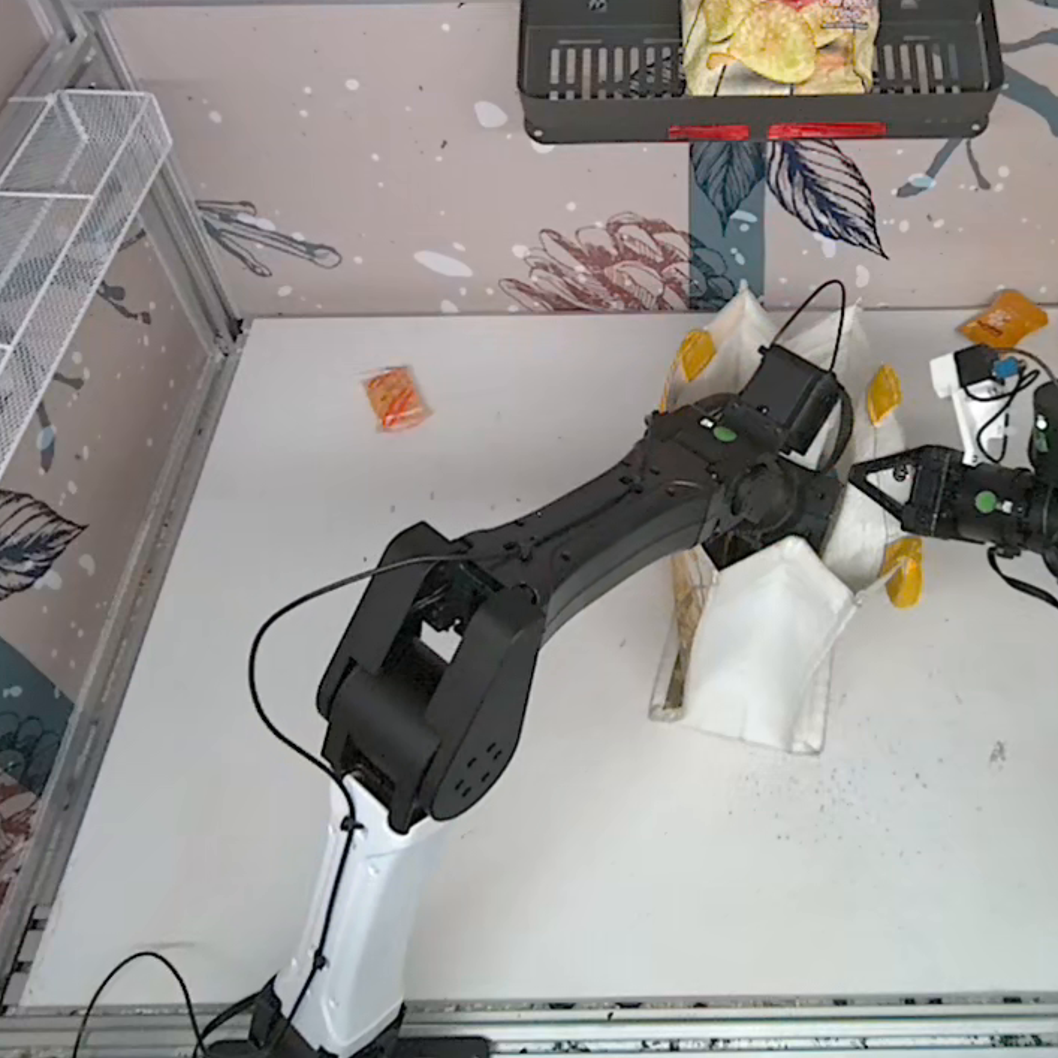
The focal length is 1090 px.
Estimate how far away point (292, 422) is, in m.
1.145
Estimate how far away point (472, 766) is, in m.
0.541
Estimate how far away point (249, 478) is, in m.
1.093
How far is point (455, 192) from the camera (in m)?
1.178
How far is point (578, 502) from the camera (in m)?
0.621
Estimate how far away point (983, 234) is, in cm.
121.7
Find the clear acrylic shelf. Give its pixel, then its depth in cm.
(56, 181), 91.0 cm
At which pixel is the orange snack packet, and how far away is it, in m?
(395, 400), 1.137 m
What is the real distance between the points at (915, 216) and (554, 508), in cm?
73.0
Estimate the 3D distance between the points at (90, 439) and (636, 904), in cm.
66.7
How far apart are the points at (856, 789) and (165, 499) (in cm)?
76.2
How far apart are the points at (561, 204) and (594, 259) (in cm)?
7.9
